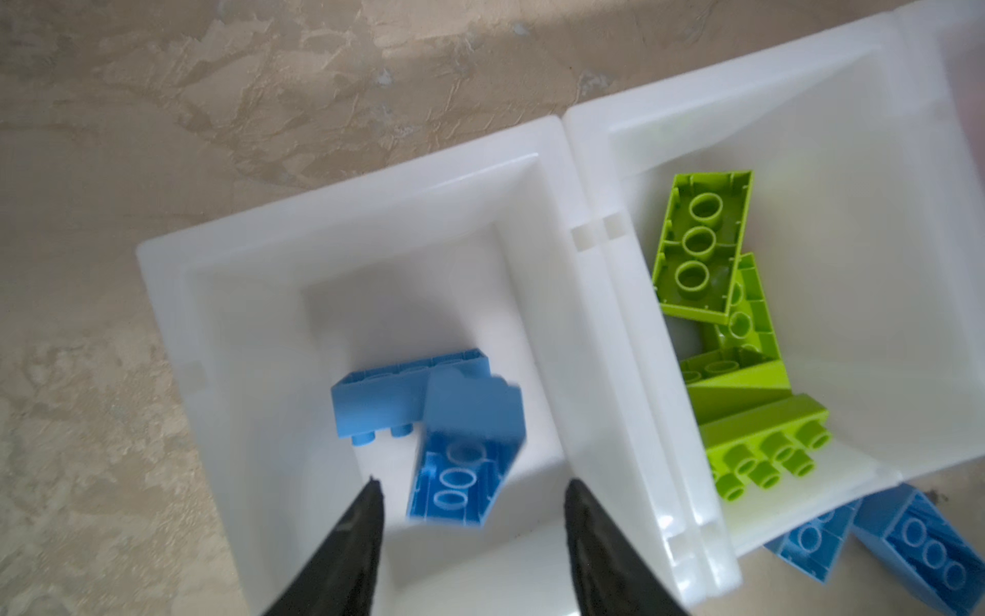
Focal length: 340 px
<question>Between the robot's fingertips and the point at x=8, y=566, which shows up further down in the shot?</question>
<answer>the point at x=8, y=566</answer>
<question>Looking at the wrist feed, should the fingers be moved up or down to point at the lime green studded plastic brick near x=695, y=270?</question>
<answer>up</answer>
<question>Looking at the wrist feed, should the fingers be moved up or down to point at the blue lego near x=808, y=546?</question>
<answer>down</answer>
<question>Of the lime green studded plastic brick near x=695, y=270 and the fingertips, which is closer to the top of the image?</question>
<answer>the lime green studded plastic brick near x=695, y=270</answer>
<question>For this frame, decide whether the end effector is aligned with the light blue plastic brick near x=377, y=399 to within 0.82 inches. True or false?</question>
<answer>false</answer>
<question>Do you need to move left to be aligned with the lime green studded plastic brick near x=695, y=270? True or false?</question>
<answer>false</answer>
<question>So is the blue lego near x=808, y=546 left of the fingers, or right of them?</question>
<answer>right</answer>
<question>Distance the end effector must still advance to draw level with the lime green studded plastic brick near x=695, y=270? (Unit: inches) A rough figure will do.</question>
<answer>3 inches</answer>
